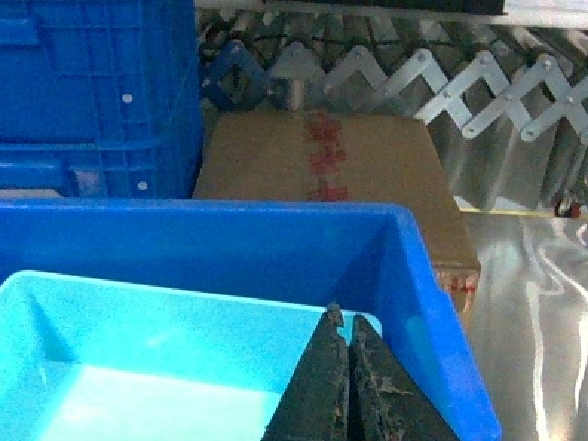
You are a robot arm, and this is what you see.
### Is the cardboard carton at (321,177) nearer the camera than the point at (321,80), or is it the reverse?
the cardboard carton at (321,177)

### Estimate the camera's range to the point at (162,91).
Approximately 68.4 cm.

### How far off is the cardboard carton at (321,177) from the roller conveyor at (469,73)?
~35.8 cm

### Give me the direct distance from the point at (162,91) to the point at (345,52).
About 46.9 cm, straight-line.

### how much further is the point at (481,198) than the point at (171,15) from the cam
by 47.5 cm

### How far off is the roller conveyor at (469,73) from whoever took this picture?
Somewhere near 104.3 cm.

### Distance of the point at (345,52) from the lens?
The point at (345,52) sits about 105.5 cm away.

